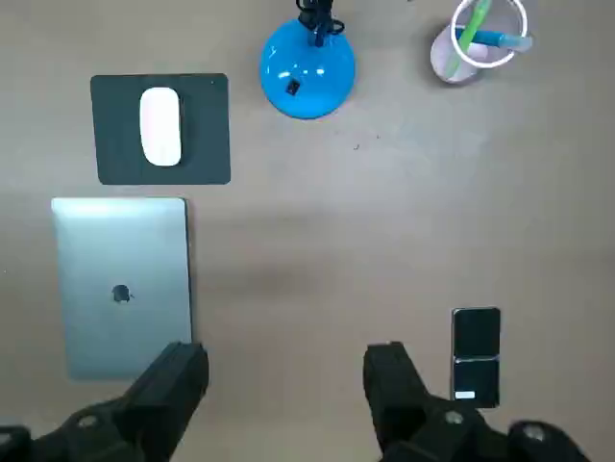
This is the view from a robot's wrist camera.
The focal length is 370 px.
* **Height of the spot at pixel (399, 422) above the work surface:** 0.472 meters
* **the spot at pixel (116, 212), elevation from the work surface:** 0.000 meters
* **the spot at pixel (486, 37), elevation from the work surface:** 0.082 meters
